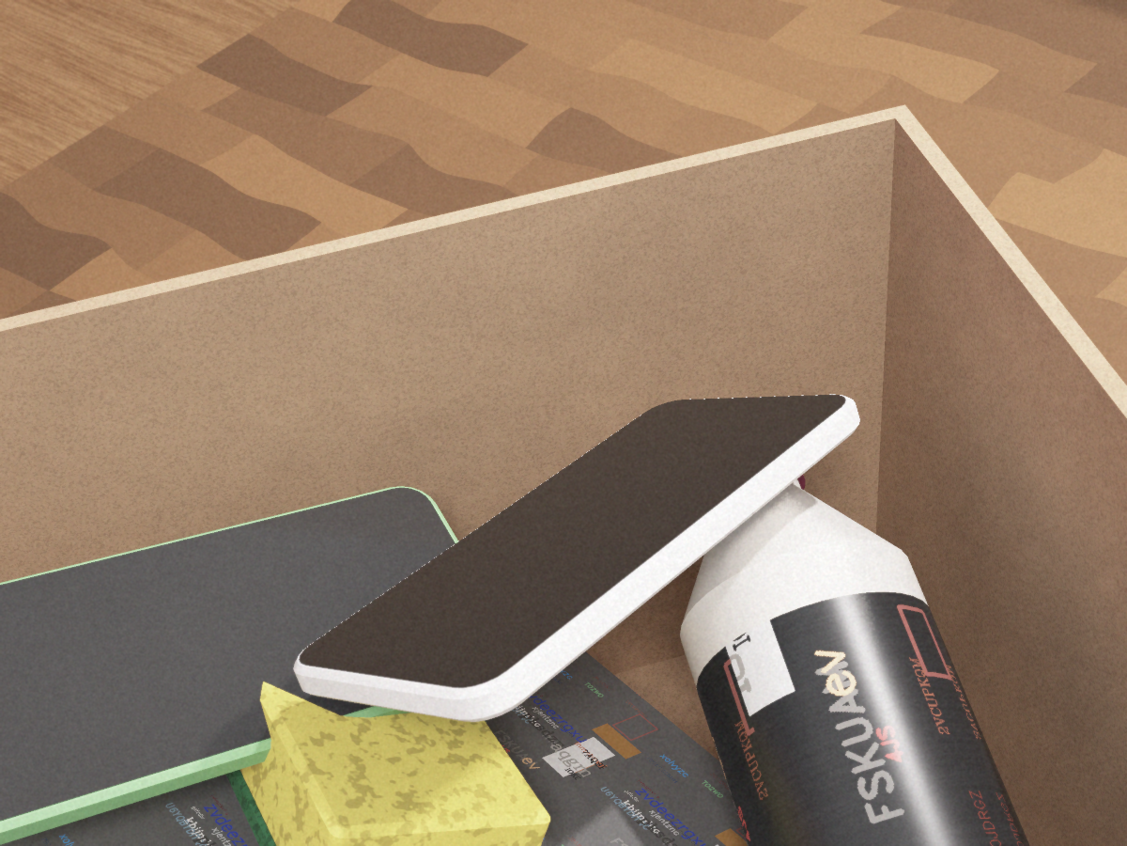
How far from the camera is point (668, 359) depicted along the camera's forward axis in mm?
518

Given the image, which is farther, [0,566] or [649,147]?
[649,147]

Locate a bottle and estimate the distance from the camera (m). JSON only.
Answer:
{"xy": [836, 690], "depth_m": 0.407}

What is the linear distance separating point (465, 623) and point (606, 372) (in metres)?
0.150

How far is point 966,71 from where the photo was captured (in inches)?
34.95

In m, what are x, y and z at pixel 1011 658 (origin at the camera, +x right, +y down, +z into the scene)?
(0.134, 0.070, 0.496)

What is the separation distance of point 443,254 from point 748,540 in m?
0.118

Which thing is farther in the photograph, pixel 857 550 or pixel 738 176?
pixel 738 176

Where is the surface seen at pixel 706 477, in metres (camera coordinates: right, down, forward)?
(0.036, 0.014, 0.420)

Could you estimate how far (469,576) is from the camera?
0.410m

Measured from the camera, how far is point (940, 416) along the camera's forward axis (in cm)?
50.4

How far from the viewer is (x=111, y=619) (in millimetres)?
428

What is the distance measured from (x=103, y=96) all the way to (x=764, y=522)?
188.1 cm

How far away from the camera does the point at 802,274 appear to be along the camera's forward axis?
51.0cm

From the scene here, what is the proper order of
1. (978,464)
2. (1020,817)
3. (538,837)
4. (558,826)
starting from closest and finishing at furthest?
(538,837) → (558,826) → (978,464) → (1020,817)

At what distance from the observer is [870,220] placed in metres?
0.502

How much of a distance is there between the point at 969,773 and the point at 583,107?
568mm

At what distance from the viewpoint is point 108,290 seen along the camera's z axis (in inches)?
32.37
